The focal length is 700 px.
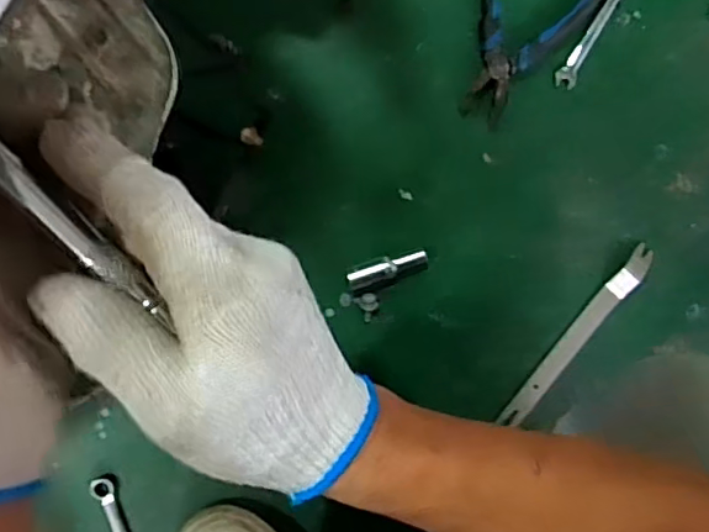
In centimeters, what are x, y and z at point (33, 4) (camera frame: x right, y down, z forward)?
(-17.8, -14.6, 42.5)

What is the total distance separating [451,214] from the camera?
0.703 meters

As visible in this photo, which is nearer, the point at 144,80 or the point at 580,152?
the point at 144,80

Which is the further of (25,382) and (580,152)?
(580,152)

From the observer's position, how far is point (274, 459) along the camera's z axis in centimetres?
26.0

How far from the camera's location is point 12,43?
0.429 m

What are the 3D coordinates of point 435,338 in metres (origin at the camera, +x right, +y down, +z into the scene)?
(0.083, 0.074, 0.704)

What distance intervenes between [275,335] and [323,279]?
0.440 metres

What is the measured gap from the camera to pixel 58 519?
2.345 ft

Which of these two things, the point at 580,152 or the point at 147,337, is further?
the point at 580,152

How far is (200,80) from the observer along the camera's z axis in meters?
0.637

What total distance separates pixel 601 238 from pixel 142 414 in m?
0.551

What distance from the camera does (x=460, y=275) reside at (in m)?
0.704

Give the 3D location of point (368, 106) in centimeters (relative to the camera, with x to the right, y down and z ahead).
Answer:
(1.5, -15.2, 68.8)

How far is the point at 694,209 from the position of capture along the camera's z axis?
27.01 inches

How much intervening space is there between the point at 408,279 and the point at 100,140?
1.520ft

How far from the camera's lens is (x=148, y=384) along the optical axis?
24.9cm

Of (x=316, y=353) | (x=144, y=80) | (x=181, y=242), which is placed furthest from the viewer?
(x=144, y=80)

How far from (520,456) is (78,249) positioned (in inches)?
7.50

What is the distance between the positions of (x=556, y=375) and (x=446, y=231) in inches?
7.23

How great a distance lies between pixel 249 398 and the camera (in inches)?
9.81

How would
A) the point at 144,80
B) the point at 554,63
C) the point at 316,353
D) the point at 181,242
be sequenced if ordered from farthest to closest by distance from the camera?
the point at 554,63 → the point at 144,80 → the point at 316,353 → the point at 181,242

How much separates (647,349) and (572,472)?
0.468 metres
